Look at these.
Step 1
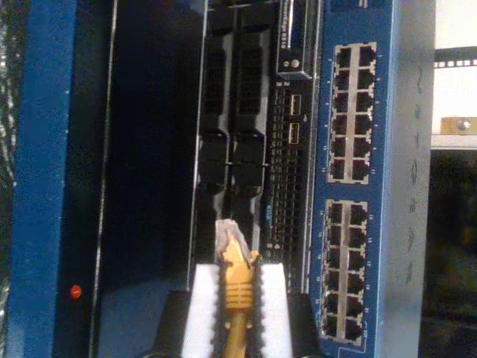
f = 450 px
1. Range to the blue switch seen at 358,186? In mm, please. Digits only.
289
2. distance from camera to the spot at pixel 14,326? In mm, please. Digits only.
358
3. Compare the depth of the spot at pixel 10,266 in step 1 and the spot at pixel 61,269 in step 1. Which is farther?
spot at pixel 61,269 in step 1
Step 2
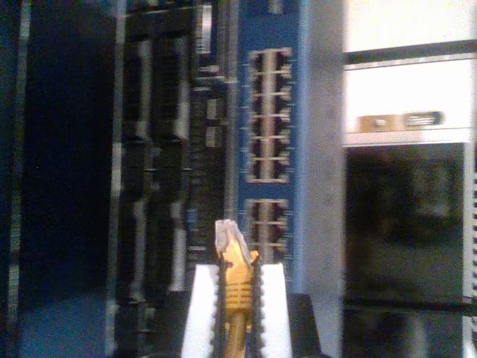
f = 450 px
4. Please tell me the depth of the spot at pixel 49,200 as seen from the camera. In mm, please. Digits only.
394
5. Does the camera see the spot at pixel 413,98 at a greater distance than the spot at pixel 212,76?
yes
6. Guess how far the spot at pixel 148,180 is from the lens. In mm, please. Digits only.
317
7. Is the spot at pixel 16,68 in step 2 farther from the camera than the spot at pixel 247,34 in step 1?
yes
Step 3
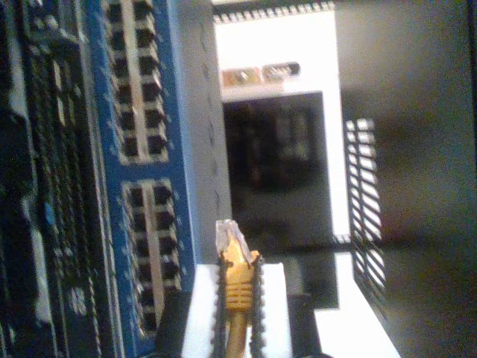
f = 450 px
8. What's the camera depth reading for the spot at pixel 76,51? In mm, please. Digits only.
238
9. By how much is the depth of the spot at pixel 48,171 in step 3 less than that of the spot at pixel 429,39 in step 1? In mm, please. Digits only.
178
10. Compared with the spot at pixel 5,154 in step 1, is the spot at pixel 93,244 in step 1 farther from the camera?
yes
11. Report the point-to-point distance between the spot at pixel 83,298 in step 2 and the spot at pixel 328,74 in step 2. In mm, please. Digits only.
305
